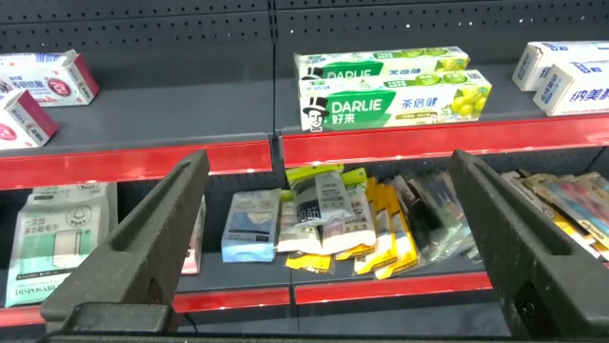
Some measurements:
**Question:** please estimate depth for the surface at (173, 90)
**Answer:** 0.474 metres.

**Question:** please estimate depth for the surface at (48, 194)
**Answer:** 0.723 metres.

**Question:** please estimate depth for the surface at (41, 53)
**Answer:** 0.414 metres.

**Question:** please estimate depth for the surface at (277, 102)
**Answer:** 0.444 metres.

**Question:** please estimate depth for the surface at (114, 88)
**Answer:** 0.485 metres.

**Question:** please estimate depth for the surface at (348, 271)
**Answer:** 0.751 metres.

